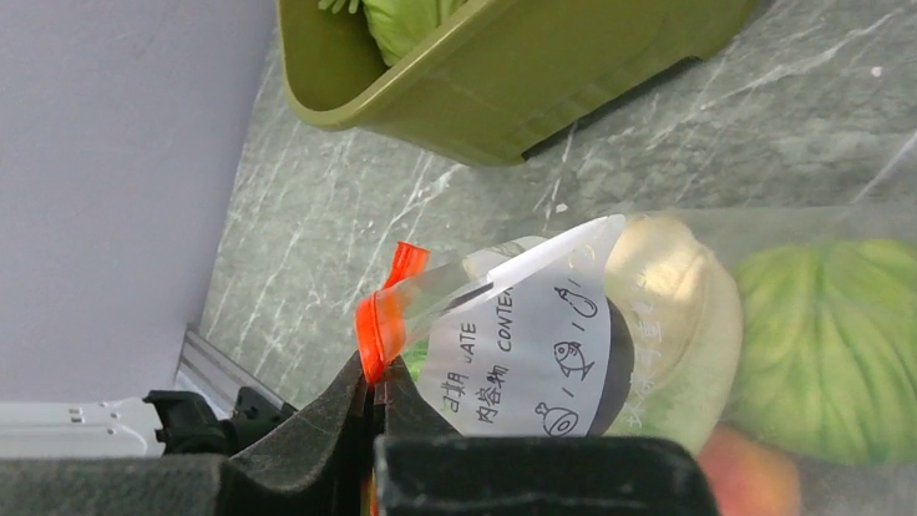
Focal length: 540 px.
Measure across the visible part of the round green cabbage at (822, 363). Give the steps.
Real span: about 10.4 cm
Edges: (822, 244), (822, 459)
Apparent span = 459 - 244 = 215 px
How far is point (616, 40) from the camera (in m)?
0.286
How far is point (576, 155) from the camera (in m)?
0.384
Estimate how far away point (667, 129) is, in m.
0.341
